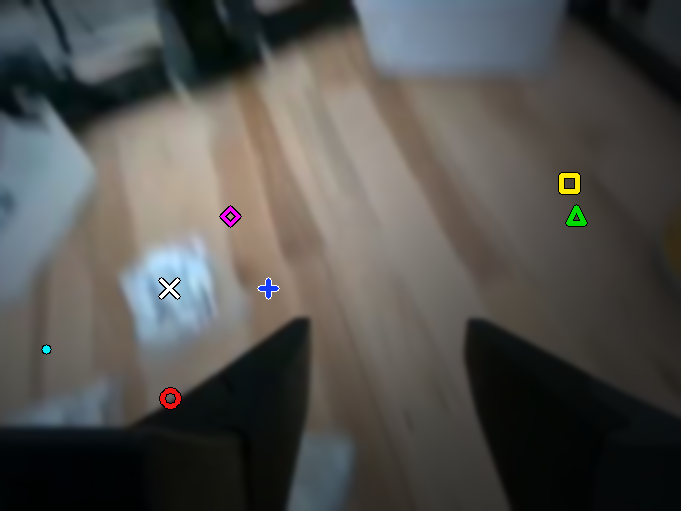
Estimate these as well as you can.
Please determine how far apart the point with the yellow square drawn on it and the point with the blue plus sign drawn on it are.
0.259 m
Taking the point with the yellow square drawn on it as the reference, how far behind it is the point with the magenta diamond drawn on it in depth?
0.061 m
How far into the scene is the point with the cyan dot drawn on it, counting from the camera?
0.395 m
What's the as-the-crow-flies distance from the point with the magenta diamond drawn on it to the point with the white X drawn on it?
0.095 m
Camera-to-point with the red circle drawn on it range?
0.347 m
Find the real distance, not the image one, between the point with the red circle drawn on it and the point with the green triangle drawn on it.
0.340 m
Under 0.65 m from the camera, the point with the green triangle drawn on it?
Yes
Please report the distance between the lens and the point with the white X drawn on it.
0.368 m
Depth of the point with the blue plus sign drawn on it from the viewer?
0.379 m
